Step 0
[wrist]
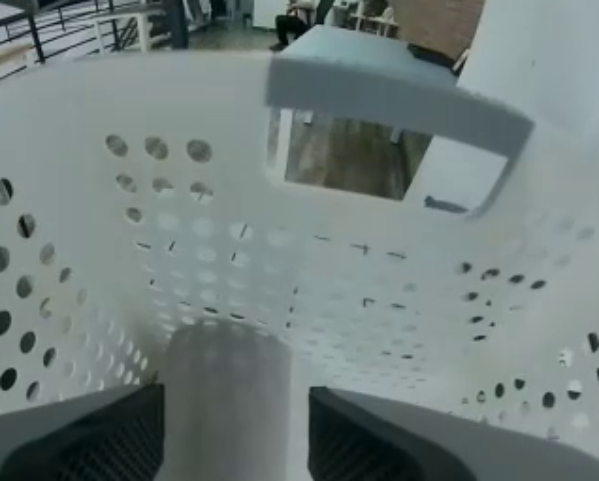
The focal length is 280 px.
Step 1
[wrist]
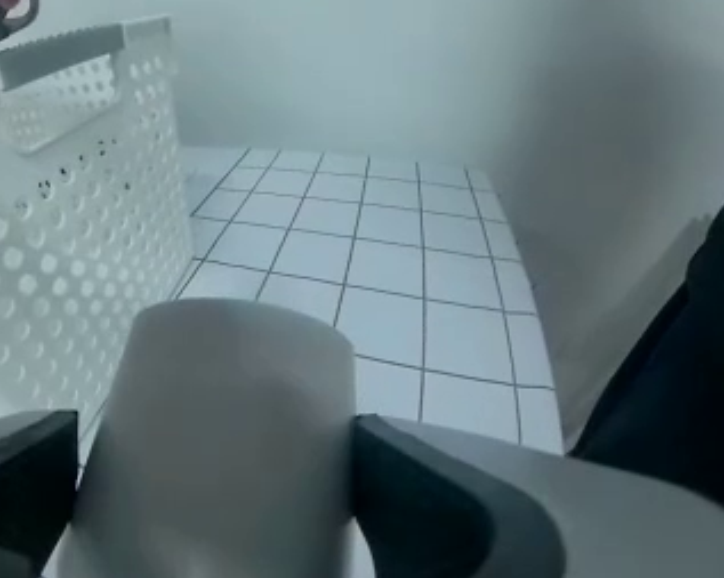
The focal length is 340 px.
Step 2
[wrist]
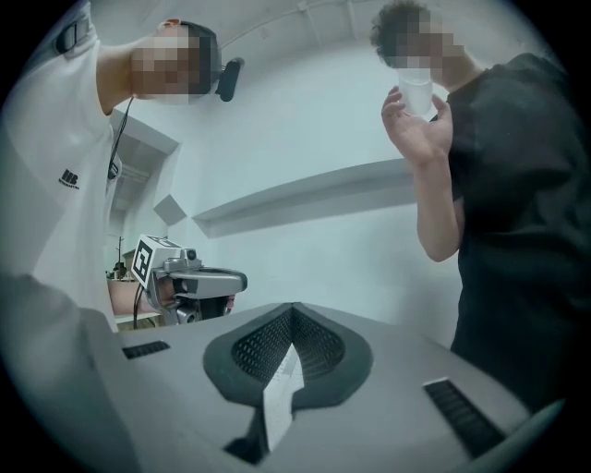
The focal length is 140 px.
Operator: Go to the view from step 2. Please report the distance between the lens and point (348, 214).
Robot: approx. 64.5 centimetres
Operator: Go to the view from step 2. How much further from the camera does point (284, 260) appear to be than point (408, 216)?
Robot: approx. 23.8 centimetres
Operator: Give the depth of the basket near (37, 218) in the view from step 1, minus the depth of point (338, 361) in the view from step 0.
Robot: -7.2 centimetres
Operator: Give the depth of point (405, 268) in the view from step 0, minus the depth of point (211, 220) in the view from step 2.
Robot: -92.7 centimetres
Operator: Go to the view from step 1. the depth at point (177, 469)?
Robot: approx. 6.0 centimetres
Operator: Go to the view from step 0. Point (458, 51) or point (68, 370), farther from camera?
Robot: point (458, 51)
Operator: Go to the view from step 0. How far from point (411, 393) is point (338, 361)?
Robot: approx. 7.3 centimetres
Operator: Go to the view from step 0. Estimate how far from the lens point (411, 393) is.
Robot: approx. 19.4 centimetres
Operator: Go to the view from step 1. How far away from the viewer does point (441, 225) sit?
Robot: approx. 39.0 centimetres
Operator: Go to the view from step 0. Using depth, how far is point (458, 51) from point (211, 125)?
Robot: approx. 200.6 centimetres
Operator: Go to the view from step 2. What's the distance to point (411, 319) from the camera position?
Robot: approx. 49.4 centimetres
